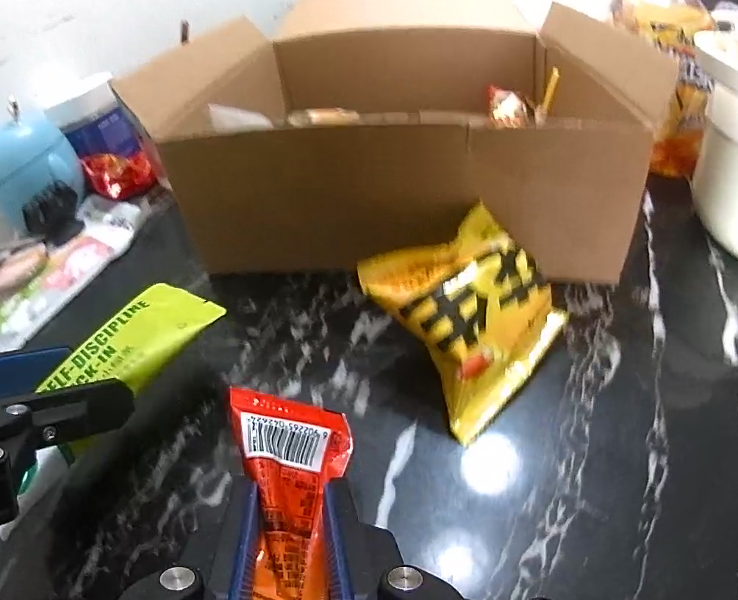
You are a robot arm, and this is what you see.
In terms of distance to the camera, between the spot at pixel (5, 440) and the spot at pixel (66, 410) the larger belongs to the spot at pixel (66, 410).
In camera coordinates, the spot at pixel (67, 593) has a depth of 11.6 centimetres.
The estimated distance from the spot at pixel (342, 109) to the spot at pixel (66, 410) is 36.4 centimetres.
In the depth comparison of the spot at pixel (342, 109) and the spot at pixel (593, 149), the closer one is the spot at pixel (593, 149).
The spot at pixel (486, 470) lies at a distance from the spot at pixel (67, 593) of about 16.8 centimetres.
